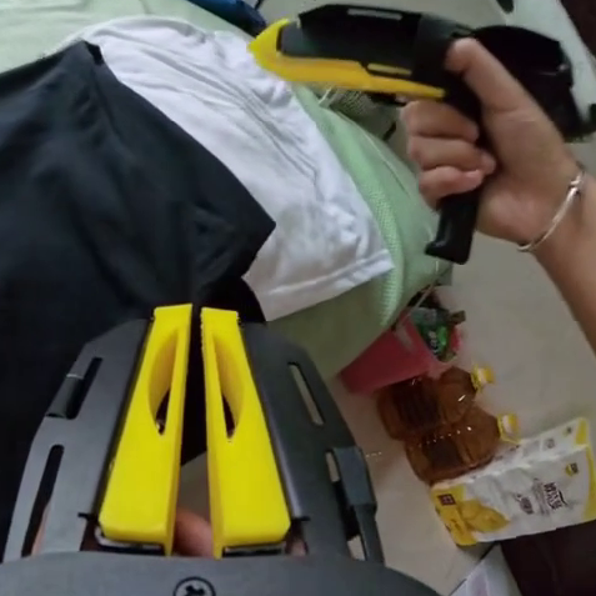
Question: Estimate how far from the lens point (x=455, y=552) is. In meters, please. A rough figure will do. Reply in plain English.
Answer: That's 1.31 metres.

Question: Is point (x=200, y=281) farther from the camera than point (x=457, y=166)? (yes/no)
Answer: Yes

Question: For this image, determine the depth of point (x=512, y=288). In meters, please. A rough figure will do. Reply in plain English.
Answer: Its depth is about 1.17 metres.

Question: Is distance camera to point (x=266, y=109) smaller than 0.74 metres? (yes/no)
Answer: Yes

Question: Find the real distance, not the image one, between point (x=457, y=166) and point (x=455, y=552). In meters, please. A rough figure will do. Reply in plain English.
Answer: My estimate is 1.79 metres.

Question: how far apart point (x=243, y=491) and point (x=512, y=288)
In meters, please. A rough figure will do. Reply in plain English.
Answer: Approximately 1.36 metres.

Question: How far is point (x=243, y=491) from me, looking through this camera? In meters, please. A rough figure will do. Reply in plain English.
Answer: Its depth is about 0.07 metres.

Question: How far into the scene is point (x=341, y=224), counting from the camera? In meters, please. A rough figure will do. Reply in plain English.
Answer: Around 0.48 metres.

